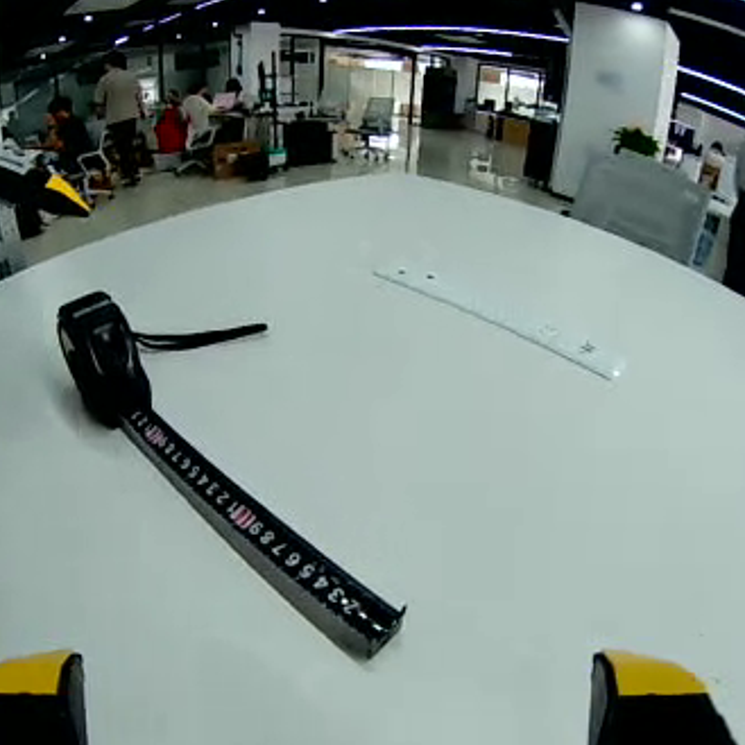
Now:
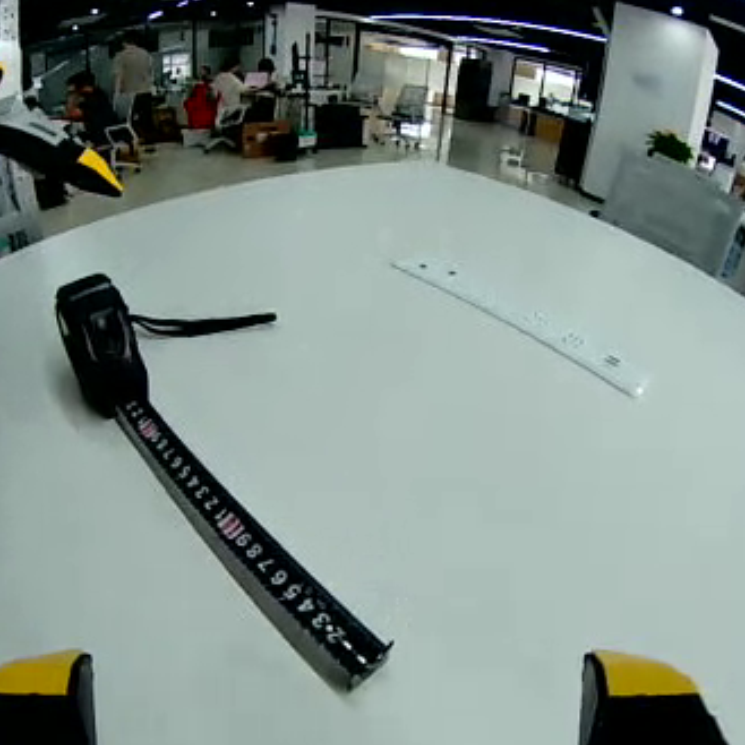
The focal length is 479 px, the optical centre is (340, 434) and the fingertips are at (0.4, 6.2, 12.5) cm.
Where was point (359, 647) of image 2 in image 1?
[374, 615]
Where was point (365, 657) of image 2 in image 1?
[381, 624]
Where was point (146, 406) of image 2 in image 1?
[150, 414]
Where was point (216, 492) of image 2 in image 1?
[226, 487]
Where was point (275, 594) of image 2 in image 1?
[290, 574]
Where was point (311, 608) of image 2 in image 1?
[326, 584]
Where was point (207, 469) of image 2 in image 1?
[216, 468]
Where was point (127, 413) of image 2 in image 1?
[133, 422]
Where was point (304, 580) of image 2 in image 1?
[317, 560]
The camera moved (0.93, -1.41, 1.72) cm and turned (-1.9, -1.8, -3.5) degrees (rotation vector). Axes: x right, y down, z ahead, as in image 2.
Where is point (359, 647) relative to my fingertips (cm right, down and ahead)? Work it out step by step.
Same point in image 1: (374, 615)
Lens distortion: too large to triangulate
Depth by eye ≈ 19.1 cm
Right of the camera ≈ 0.8 cm
Down from the camera ≈ 9.1 cm
From the fingertips = (right, down, depth) - fingertips = (0.8, 9.1, 19.1) - (0.4, 6.2, 12.5) = (0.4, 2.9, 6.6) cm
Between the fingers? no
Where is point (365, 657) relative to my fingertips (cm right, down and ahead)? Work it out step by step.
Same point in image 1: (381, 624)
Lens distortion: too large to triangulate
Depth by eye ≈ 18.7 cm
Right of the camera ≈ 1.1 cm
Down from the camera ≈ 9.4 cm
From the fingertips = (right, down, depth) - fingertips = (1.1, 9.4, 18.7) - (0.4, 6.2, 12.5) = (0.7, 3.2, 6.2) cm
Between the fingers? no
